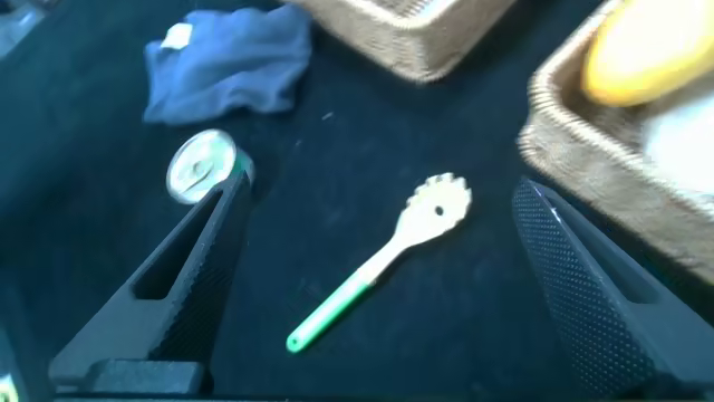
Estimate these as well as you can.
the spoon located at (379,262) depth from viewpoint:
26.9 cm
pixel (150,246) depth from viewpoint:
34.7 cm
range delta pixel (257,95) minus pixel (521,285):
10.7 cm
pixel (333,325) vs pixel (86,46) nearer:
pixel (333,325)
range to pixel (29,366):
34.2 cm
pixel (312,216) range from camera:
30.6 cm
